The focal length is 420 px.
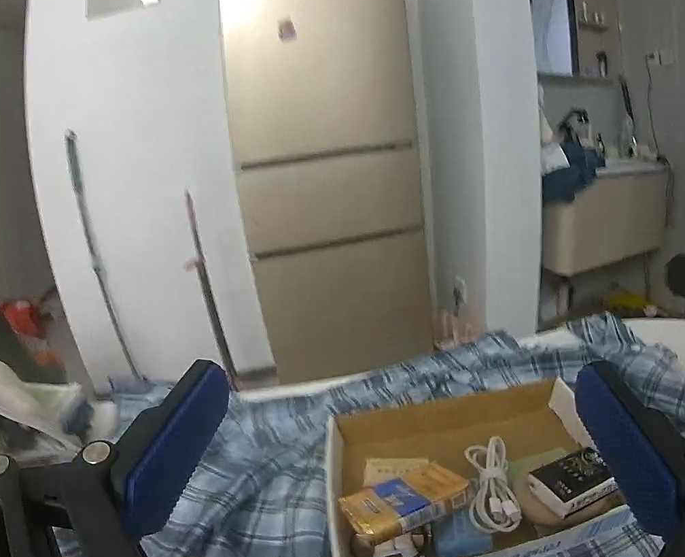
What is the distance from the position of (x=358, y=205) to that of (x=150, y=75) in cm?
98.4

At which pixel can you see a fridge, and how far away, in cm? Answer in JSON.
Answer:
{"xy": [321, 137], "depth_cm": 107.1}

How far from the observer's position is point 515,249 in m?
1.399

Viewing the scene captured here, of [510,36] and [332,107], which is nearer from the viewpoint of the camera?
[332,107]

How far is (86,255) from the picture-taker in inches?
59.00

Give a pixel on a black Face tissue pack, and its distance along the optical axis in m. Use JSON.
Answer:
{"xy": [572, 477], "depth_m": 0.252}

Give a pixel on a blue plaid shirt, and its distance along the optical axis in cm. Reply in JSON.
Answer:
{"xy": [267, 517], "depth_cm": 32.8}

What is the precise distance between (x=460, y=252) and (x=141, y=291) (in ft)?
4.288

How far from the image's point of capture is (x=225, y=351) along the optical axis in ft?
4.634

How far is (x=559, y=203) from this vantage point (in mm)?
1381

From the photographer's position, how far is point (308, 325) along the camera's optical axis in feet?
4.066

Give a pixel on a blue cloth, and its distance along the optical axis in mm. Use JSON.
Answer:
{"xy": [460, 535], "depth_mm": 255}

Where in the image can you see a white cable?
(493, 483)

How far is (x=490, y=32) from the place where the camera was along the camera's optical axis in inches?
44.16

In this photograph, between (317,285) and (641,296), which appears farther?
(641,296)

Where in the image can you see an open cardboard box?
(565,400)

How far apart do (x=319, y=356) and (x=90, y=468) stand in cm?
123.1

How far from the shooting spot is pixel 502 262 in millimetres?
1405

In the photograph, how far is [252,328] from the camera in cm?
174.1

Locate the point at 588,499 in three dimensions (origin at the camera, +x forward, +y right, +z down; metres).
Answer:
(0.235, 0.171, 0.168)

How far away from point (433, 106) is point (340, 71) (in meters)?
0.646

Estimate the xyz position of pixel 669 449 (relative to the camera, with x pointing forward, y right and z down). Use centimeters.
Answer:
(6.1, 6.4, 3.7)

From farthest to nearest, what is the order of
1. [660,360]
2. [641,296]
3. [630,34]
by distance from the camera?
1. [641,296]
2. [630,34]
3. [660,360]
